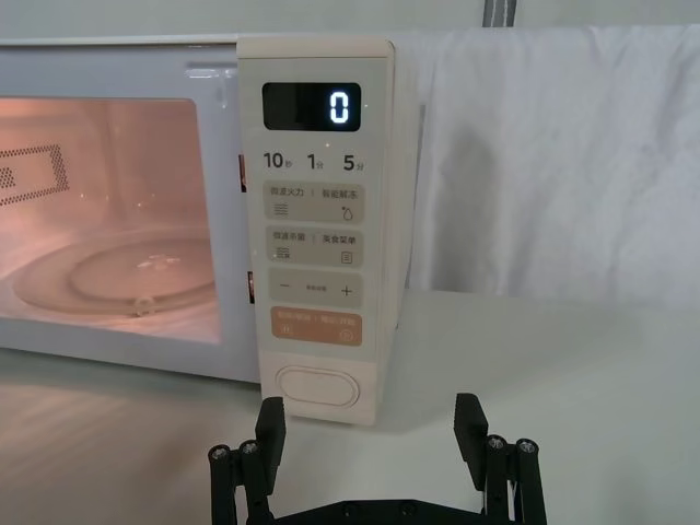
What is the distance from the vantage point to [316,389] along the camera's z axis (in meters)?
0.292

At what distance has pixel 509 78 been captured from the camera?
50.7 centimetres

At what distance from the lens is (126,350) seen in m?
0.345

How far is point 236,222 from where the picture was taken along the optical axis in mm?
257

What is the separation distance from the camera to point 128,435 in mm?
299

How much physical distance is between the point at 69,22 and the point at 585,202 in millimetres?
907

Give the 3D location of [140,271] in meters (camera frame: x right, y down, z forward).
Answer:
(-0.217, 0.007, 0.447)

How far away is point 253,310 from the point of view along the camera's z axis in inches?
10.93

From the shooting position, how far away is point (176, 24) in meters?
0.727

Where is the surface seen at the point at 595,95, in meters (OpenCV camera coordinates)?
(0.287, -0.198, 0.497)

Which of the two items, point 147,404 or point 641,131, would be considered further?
point 641,131

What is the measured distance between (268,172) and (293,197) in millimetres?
20

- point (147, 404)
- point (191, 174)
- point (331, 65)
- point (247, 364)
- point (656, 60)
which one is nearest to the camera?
point (331, 65)

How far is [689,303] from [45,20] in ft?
3.725

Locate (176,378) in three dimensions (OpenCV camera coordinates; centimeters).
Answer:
(-14.4, 9.5, 35.8)

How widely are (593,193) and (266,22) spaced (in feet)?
1.835

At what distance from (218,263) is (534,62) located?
1.449 ft

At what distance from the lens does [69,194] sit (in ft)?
1.750

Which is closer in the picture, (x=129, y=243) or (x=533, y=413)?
(x=533, y=413)

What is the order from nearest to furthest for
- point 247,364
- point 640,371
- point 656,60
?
point 247,364
point 640,371
point 656,60

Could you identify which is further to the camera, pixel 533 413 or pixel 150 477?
pixel 533 413

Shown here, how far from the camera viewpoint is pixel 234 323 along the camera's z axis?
284 millimetres

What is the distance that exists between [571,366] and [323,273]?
26.7 cm
